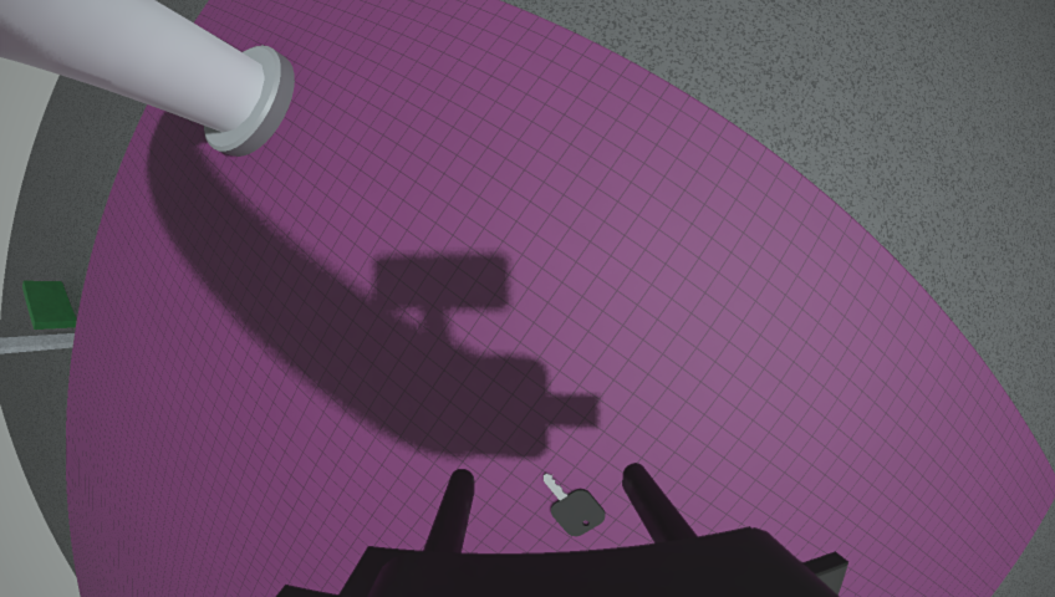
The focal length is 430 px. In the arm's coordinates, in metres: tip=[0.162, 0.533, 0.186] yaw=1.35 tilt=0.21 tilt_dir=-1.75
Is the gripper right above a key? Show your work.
Key: pixel (575, 509)
Spot straight below the gripper: (571, 413)
Offset right in the picture ≈ 0.003 m
Offset up in the picture ≈ -0.058 m
Picture right, in the arm's axes = (cos(yaw), sin(yaw)) = (cos(1.35), sin(1.35)) = (0.219, 0.976)
Picture up, in the arm's axes = (-sin(yaw), cos(yaw)) = (-0.976, 0.219)
Move = offset right × picture right + offset up × picture up = 0.003 × (0.219, 0.976) + (-0.058) × (-0.976, 0.219) = (0.057, -0.010) m
New position = tip + move = (0.162, 0.533) + (0.057, -0.010) = (0.219, 0.523) m
Length of the move = √(0.057² + (-0.010)²) = 0.058 m
Lined up (within 0.02 m)? 0.058 ≥ 0.02, so no
